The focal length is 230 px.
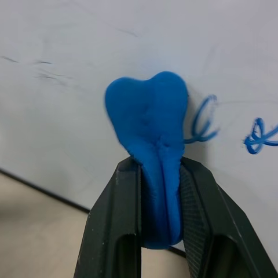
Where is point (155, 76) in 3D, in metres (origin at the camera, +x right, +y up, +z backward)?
(0.007, 0.024, -0.088)

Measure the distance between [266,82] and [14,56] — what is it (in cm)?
12.4

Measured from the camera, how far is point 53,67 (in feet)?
0.382

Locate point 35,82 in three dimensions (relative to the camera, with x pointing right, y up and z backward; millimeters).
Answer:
(-57, 31, -123)

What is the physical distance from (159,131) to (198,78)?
0.031 meters

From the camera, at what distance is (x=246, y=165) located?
0.348 feet

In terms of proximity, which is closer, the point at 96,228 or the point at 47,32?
the point at 96,228

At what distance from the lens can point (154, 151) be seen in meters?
0.087

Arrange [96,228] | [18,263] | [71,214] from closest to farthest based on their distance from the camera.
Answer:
[96,228] → [18,263] → [71,214]

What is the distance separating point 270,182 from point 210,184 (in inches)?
1.95

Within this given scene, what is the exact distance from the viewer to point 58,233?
14.6cm

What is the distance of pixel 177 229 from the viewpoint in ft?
0.261

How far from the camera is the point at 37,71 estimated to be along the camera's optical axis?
0.120 metres

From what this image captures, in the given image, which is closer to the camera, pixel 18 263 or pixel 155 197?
pixel 155 197

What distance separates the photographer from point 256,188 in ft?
0.356

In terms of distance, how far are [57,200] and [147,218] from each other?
10.3cm

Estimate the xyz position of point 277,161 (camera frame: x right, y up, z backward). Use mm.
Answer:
(61, -10, -101)

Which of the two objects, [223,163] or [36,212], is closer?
[223,163]

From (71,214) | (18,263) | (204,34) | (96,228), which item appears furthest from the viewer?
(71,214)

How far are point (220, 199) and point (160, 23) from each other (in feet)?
0.236

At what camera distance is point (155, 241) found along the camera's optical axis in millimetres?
79

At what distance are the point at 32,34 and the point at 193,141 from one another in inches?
3.79

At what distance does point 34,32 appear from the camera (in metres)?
0.112
